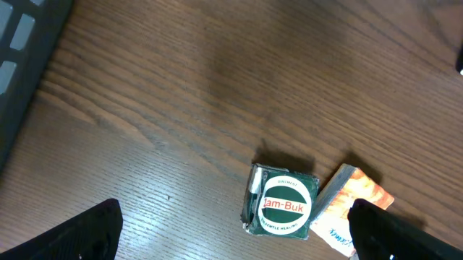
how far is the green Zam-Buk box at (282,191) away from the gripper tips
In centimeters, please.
13.0 cm from the fingertips.
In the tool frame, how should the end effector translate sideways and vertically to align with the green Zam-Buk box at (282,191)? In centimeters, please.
Move 4.6 cm to the right and 7.2 cm down.
